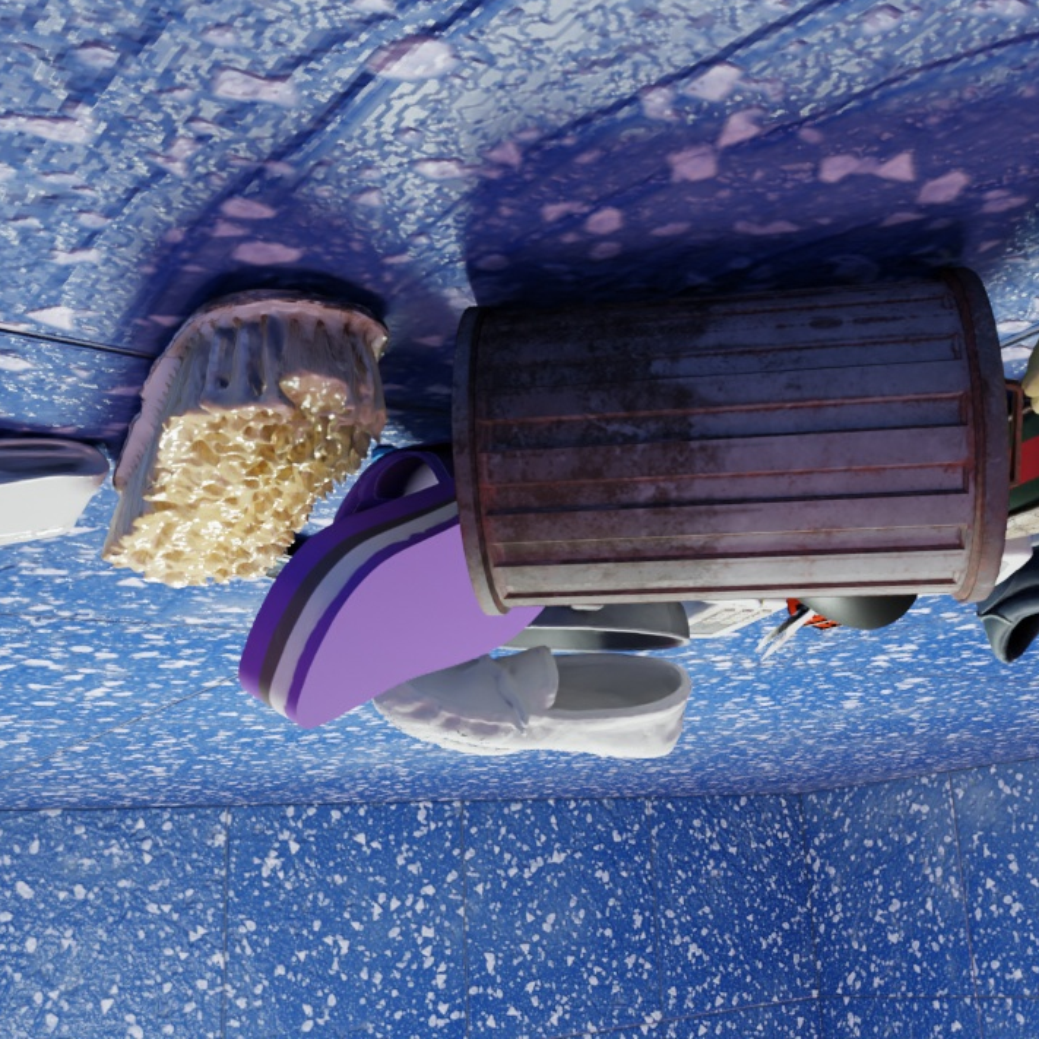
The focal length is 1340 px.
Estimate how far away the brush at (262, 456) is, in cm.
59.4
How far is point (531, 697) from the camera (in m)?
0.940
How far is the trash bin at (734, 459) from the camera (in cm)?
52.7
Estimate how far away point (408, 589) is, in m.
0.578
